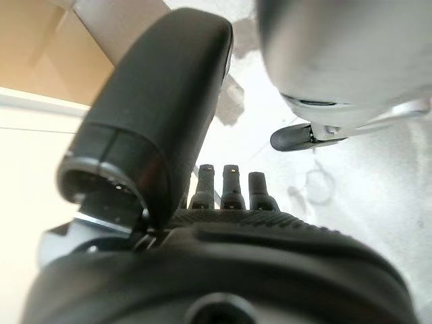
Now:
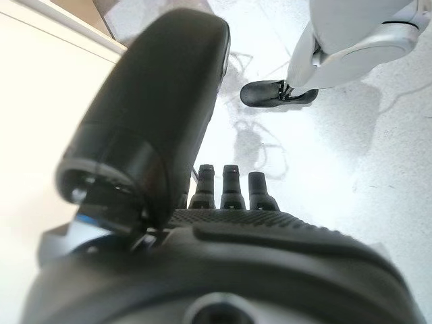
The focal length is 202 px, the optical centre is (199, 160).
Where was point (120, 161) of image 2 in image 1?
on the gripper
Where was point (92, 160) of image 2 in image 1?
on the gripper
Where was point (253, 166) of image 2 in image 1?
[298, 209]
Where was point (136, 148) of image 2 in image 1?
on the gripper
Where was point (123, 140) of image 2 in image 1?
on the gripper
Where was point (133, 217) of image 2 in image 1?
on the gripper
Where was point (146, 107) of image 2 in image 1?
on the gripper
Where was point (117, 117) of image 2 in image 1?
on the gripper
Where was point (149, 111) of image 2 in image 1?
on the gripper
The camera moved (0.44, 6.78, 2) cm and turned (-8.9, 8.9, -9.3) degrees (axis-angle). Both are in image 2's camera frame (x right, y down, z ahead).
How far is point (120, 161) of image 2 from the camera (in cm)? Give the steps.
In image 1: it moves with the camera, so can't triangulate
Depth ≈ 4.7 cm
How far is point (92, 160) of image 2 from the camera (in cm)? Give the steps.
In image 1: it moves with the camera, so can't triangulate
Depth ≈ 4.6 cm
